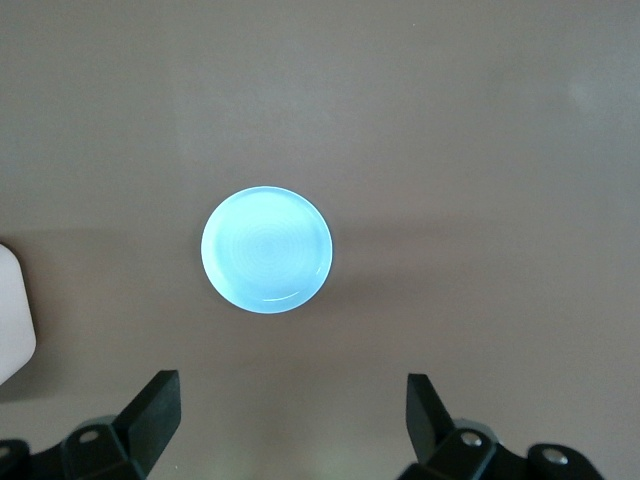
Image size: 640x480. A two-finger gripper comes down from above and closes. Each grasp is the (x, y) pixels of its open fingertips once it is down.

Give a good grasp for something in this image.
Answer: [[187, 252], [232, 247]]

